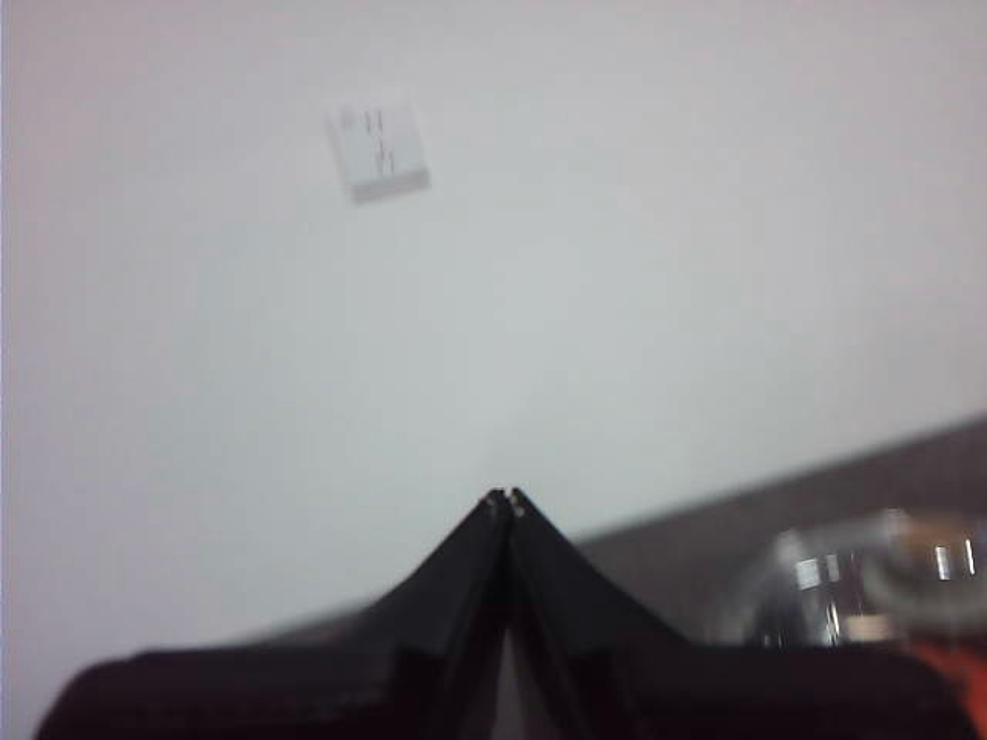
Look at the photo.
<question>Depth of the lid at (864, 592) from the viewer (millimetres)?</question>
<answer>373 mm</answer>
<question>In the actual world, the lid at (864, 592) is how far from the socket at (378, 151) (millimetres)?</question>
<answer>592 mm</answer>
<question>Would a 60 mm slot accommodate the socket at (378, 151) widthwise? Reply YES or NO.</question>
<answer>NO</answer>
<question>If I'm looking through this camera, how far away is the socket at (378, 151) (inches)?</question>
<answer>28.7 in</answer>
